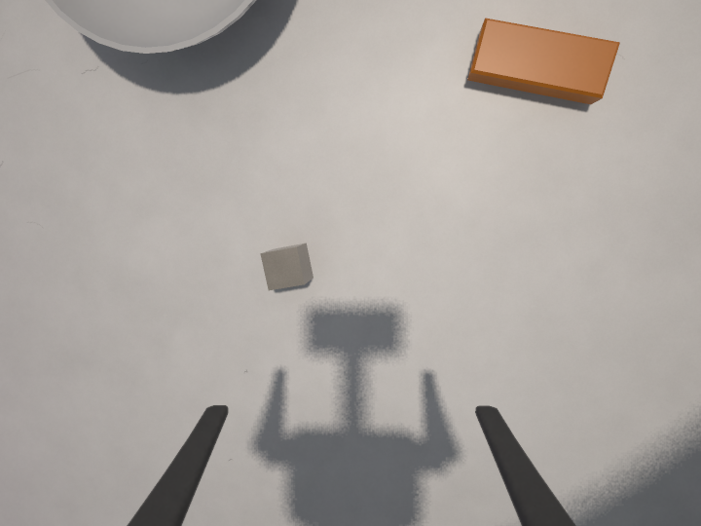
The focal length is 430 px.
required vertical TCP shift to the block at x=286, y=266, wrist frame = 9 millimetres up
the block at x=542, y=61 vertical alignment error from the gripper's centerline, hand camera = 120 millimetres up
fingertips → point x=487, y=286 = 148 millimetres
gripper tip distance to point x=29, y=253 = 285 millimetres
